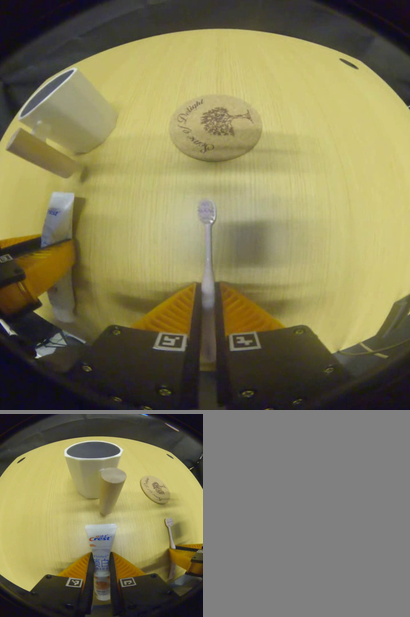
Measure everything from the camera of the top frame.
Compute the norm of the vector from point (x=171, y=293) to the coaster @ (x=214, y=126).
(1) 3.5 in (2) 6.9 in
(2) 6.9 in
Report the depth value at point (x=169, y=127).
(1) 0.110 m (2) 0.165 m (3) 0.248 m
(2) 0.165 m
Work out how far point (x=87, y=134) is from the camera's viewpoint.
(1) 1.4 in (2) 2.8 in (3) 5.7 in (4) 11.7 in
(3) 5.7 in
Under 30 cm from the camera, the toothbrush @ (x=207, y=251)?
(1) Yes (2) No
(1) Yes
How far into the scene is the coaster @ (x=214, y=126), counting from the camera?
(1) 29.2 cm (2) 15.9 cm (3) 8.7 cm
(2) 15.9 cm
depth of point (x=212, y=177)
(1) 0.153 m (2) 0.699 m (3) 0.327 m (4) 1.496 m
(1) 0.153 m
